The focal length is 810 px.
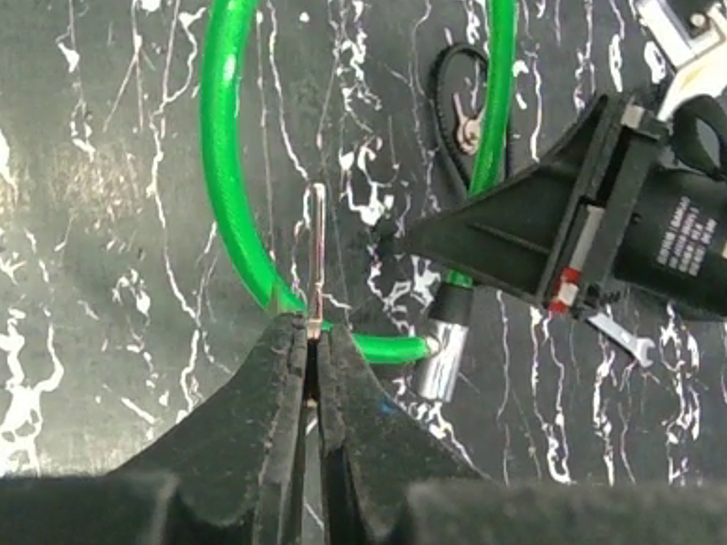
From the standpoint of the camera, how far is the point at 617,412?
22.29 inches

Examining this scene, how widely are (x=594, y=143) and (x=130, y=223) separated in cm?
20.2

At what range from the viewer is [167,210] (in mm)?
348

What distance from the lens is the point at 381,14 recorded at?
43.0 cm

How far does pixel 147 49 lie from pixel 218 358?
0.139 meters

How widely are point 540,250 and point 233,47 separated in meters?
0.183

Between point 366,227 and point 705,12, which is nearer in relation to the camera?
point 705,12

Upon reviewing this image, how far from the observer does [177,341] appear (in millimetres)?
350

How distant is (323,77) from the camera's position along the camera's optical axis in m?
0.404

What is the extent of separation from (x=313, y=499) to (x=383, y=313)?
100 mm

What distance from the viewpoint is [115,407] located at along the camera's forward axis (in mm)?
332

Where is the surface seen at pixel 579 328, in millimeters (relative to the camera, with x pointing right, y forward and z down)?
(141, 540, 36)

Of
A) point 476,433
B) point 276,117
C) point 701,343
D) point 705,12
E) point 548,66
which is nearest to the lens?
point 705,12

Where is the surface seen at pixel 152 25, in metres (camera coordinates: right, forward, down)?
(-0.091, 0.343, -0.107)

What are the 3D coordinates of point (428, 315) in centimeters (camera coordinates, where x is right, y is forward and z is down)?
(3.4, 43.9, 2.3)

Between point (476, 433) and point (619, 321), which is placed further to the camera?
point (619, 321)

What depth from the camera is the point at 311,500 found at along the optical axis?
1.303 ft

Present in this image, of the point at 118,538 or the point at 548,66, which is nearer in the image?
the point at 118,538

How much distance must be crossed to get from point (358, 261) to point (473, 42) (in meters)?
0.157

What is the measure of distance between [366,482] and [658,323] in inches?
22.31

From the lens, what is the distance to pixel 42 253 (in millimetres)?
312

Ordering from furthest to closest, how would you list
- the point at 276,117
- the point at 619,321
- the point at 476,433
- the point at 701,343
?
1. the point at 701,343
2. the point at 619,321
3. the point at 476,433
4. the point at 276,117

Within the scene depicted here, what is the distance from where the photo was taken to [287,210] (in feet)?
1.277
